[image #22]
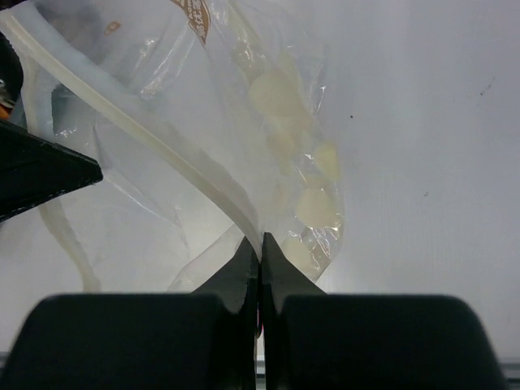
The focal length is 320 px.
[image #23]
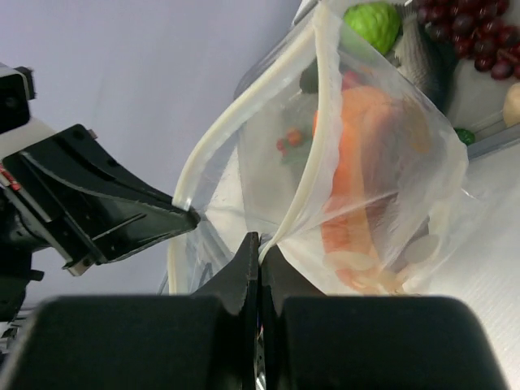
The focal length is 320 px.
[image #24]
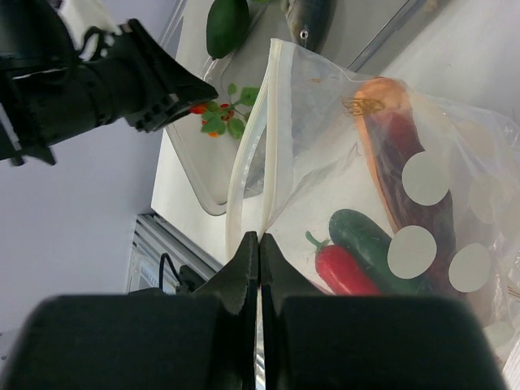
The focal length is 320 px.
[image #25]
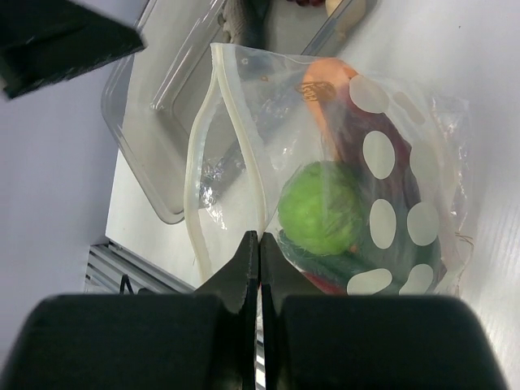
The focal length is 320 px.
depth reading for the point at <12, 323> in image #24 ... 64.0 centimeters
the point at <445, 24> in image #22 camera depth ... 34.3 centimeters
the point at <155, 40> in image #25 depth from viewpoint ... 55.4 centimeters
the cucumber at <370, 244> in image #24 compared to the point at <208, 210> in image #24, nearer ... The cucumber at <370, 244> in image #24
